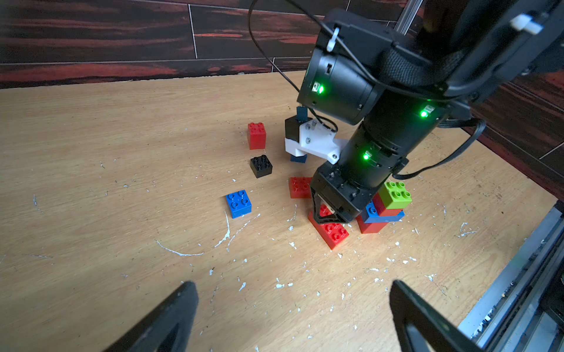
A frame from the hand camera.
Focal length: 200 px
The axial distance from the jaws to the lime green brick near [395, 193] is 17.3 centimetres.
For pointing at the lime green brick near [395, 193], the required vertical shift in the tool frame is down.
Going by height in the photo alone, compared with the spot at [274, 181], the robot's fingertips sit lower.
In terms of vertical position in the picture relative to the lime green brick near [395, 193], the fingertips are further down.
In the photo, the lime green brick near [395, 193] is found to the right of the gripper.
